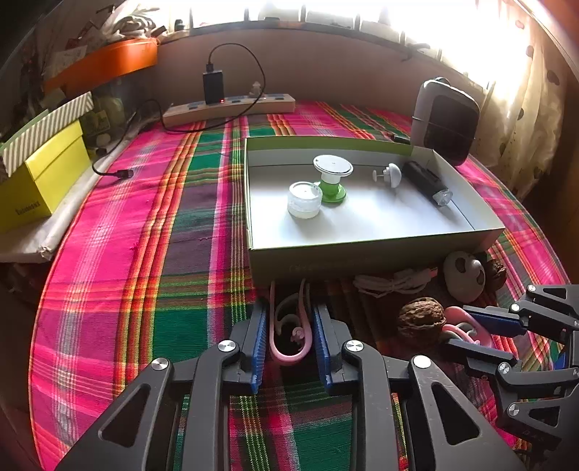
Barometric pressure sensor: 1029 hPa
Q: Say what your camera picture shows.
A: A black gripper reaches over a bright plaid tablecloth holding an open box of small items, with a pink loop-shaped object between its fingers.
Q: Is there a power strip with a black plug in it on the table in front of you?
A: Yes, a power strip with a black plug in it lies near the back of the table.
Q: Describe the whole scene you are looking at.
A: You are looking at a table covered with a pink, green and black plaid cloth, with an open box holding a few small white, green and black items. Around the box are a power strip with a black plug, a dark rounded device and some small brown and grey objects. Black gripper parts reach in from the bottom and the right, and bright light comes in from the back.
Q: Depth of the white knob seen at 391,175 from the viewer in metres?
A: 0.200 m
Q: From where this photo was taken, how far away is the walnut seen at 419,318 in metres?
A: 0.102 m
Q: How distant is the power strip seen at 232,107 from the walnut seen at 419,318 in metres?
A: 0.413 m
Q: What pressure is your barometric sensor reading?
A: 1029 hPa
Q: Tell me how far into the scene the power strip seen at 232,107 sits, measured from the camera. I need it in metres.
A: 0.339 m
